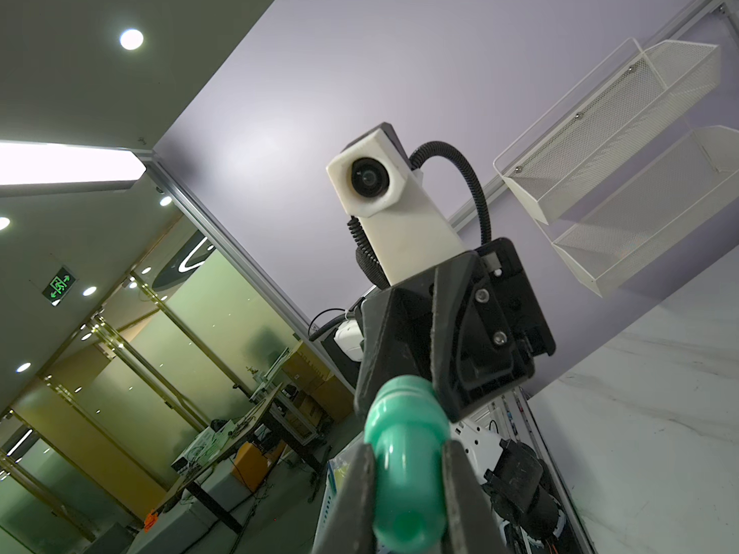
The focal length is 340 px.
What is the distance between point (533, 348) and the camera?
0.589ft

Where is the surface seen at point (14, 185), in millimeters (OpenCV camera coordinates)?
(-461, -114, 499)

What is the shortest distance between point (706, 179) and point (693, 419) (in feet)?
1.39

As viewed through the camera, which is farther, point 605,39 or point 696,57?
point 605,39

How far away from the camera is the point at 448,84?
643 millimetres

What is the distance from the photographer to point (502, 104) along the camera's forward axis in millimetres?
635

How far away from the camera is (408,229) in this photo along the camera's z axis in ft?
0.64

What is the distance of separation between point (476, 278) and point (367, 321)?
0.191ft

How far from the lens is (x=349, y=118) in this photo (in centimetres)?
69.3

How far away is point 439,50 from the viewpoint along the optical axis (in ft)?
2.07

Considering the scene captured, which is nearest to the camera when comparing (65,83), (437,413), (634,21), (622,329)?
(437,413)

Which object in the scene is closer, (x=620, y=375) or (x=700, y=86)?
(x=700, y=86)

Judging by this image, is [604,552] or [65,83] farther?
[65,83]

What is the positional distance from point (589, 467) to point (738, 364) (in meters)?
0.26

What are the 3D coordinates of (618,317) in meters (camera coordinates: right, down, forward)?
(0.547, 0.082, 0.691)

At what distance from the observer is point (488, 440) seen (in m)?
0.49

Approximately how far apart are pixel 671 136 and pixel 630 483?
0.58 m

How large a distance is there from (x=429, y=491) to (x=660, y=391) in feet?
2.16

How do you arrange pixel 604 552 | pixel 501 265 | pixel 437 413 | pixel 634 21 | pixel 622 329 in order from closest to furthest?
pixel 437 413 → pixel 501 265 → pixel 604 552 → pixel 634 21 → pixel 622 329

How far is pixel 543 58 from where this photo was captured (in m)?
0.60

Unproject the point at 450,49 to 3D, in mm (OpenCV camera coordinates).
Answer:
(157, -406, 626)

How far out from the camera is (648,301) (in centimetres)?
67.1

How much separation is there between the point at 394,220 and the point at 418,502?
0.459 ft
